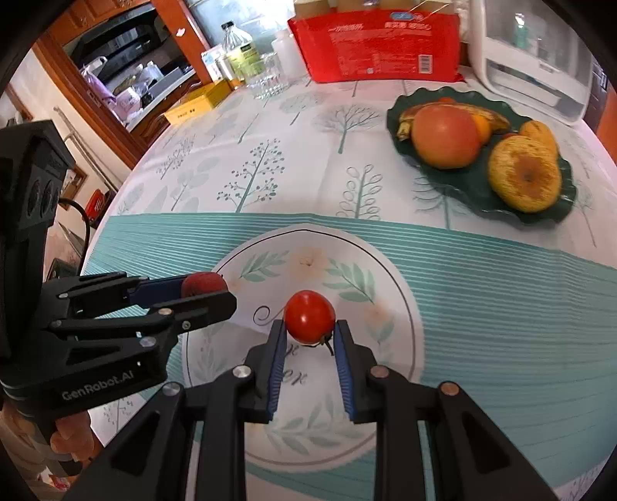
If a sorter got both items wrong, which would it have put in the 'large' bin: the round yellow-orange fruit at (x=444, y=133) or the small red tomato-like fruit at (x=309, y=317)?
The small red tomato-like fruit
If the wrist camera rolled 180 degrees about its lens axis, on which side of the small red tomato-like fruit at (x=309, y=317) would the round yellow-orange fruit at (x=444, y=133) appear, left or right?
Left
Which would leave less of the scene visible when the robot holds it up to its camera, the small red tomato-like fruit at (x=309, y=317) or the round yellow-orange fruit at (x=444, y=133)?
The round yellow-orange fruit
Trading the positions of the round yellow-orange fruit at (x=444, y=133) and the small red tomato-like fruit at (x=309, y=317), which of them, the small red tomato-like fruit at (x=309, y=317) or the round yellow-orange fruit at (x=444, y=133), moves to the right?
The small red tomato-like fruit
